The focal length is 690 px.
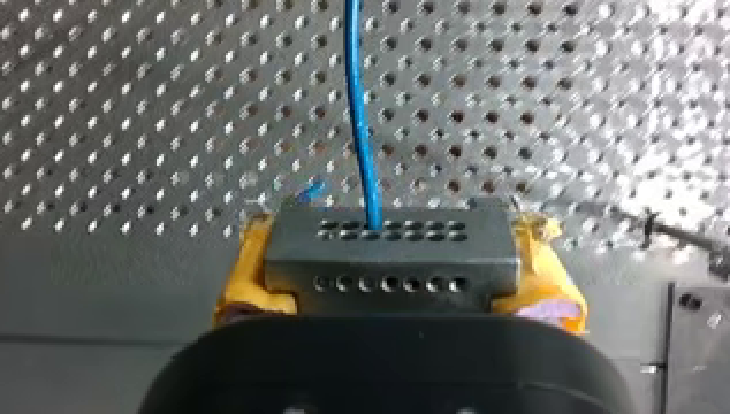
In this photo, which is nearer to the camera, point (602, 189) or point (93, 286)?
point (602, 189)

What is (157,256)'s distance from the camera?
41.6cm

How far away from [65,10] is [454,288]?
366 millimetres

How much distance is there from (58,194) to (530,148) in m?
0.279

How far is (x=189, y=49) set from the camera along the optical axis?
0.402m

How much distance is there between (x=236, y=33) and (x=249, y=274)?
306 millimetres

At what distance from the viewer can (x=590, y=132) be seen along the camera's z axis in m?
0.391

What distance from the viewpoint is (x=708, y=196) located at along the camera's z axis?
390 mm

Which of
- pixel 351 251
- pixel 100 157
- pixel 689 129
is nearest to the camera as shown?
pixel 351 251

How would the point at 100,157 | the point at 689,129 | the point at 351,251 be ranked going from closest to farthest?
the point at 351,251 → the point at 689,129 → the point at 100,157

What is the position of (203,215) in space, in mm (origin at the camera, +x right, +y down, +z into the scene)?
(-95, 5, 411)

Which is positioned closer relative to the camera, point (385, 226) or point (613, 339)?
point (385, 226)

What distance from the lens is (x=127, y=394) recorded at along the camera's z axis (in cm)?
42.6

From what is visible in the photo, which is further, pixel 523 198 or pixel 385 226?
pixel 523 198

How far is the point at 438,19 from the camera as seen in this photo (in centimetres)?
39.0

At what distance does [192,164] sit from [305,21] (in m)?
0.106

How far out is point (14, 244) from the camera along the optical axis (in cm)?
42.1

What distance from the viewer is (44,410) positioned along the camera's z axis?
0.430m

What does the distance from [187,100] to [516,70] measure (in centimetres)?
19.1

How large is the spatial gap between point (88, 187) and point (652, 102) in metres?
0.331

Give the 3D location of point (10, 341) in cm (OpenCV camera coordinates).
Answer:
(-21.4, 8.1, 42.8)

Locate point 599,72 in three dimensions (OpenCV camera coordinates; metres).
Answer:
(0.133, -0.077, 0.387)

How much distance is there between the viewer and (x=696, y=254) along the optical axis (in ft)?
1.292
